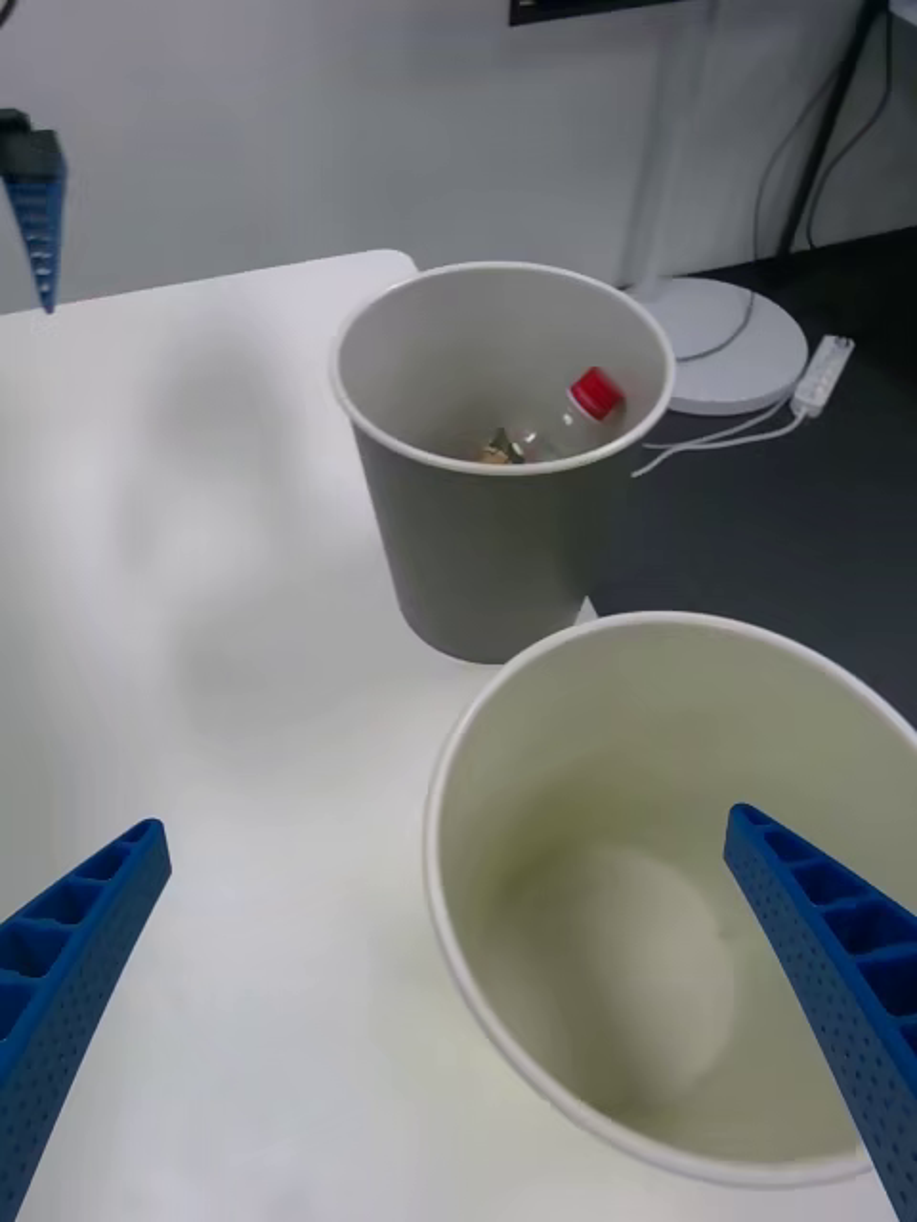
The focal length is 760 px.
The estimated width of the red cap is 1.2 inches.
